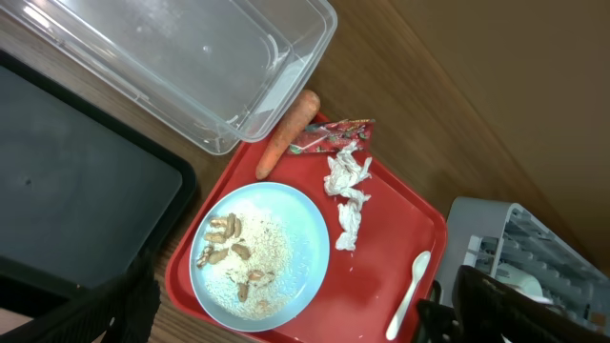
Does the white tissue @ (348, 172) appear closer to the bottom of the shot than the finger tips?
no

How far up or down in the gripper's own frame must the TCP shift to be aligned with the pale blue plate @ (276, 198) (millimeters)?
137 down

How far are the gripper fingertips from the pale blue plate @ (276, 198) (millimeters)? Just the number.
313

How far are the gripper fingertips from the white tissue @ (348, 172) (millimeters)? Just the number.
360

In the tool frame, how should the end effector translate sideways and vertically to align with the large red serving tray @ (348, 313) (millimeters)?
65 to the right and 325 down

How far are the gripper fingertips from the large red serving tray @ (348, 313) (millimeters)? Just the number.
417

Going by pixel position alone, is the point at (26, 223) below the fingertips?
no

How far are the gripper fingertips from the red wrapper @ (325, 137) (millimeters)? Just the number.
351

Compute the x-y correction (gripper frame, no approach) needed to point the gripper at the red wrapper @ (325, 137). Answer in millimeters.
28 to the right and 76 down

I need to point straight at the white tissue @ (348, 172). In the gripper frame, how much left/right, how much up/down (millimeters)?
61 to the right and 126 down

